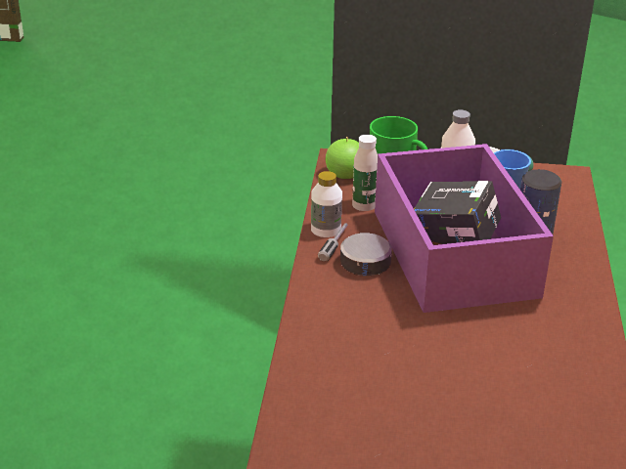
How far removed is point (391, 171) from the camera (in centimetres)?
177.7

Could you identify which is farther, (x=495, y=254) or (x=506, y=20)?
(x=506, y=20)

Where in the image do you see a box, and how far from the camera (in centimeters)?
(459, 211), 166.2 centimeters

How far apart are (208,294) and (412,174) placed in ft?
4.385

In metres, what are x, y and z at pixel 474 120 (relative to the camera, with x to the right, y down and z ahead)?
(0.369, -0.260, 2.395)

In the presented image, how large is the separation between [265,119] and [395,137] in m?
1.990

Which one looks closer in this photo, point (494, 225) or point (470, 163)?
point (494, 225)

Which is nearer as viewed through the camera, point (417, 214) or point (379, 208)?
point (417, 214)

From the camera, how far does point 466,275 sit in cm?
162.5

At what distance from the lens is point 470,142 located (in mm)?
1864

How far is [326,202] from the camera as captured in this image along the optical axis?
178.4 cm

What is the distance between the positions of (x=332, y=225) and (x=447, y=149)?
0.244 metres

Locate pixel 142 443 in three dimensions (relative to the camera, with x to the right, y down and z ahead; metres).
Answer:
(-0.417, 0.510, 2.564)

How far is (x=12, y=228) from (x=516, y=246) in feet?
7.049

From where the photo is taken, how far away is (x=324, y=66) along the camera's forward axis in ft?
14.428

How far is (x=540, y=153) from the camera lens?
2.422 metres

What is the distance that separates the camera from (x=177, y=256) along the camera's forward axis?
322.8 centimetres

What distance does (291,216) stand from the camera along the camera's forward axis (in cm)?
342.8
